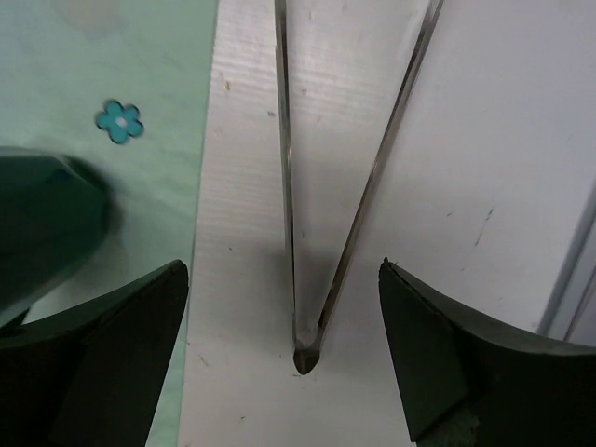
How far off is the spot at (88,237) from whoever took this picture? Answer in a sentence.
The depth is 20.4cm.
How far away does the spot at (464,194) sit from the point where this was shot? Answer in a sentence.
The spot at (464,194) sits about 21.4cm away.
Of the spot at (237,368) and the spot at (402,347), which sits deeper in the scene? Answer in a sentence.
My answer is the spot at (237,368).
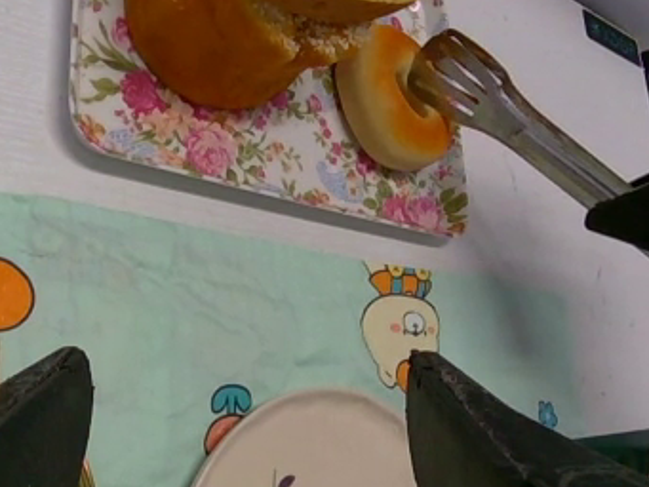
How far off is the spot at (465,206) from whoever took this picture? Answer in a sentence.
The depth is 54.0cm.
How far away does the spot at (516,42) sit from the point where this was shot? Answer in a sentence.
The spot at (516,42) sits about 68.3cm away.
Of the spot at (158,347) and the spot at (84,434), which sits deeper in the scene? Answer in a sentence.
My answer is the spot at (158,347).
